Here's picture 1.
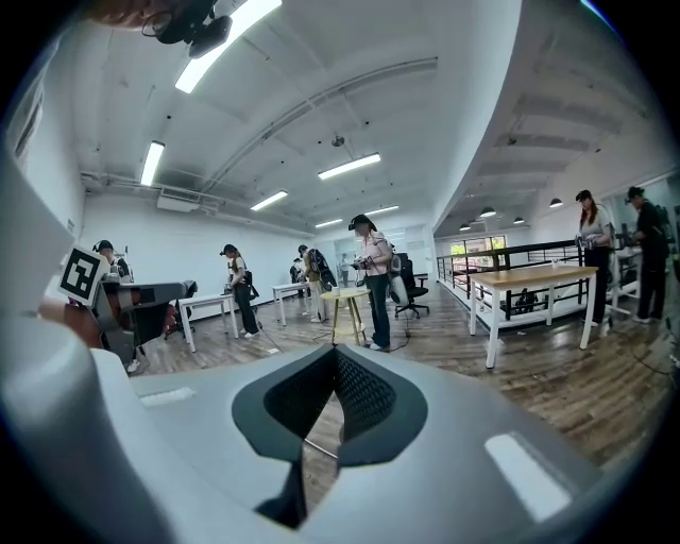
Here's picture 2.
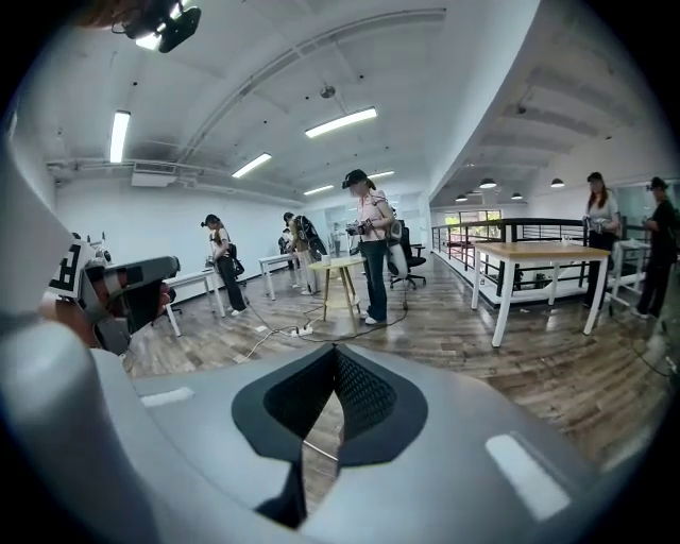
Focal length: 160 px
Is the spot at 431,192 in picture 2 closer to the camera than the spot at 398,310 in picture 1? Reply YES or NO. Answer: NO
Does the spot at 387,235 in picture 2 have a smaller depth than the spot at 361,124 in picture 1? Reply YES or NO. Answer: YES
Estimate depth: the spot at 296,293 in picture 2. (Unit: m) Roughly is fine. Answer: 2.9 m
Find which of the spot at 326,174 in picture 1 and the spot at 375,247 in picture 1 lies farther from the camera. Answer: the spot at 326,174 in picture 1
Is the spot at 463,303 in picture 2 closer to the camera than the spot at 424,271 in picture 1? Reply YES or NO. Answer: YES
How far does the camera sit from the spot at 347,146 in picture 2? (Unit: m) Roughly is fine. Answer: 4.0 m
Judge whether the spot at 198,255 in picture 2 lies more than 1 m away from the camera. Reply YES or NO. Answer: YES
